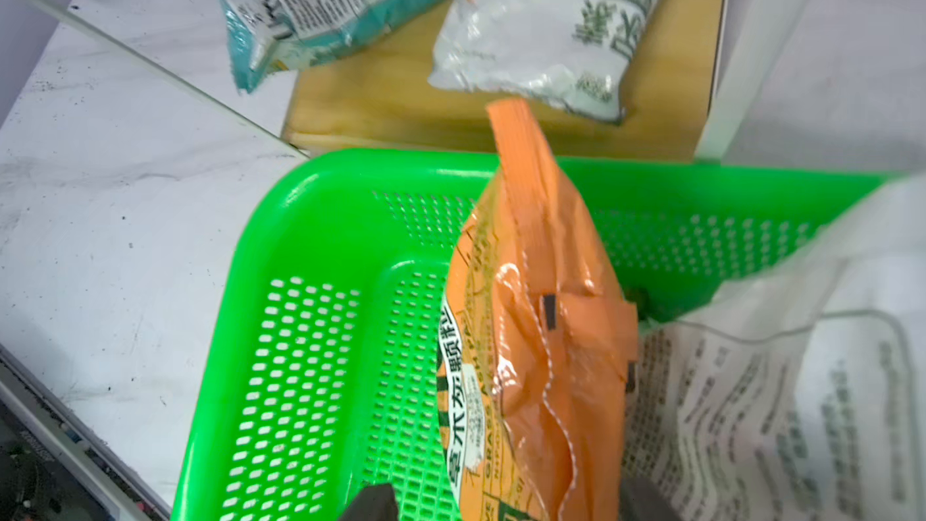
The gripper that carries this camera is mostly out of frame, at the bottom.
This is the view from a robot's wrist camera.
### Measure how far the green basket at (314, 419) is from the gripper's fingertips. [centimeters]
22.6cm.

### Measure how far the orange fertilizer bag at (538, 323) is from the gripper's fingertips. [centimeters]
4.5cm.

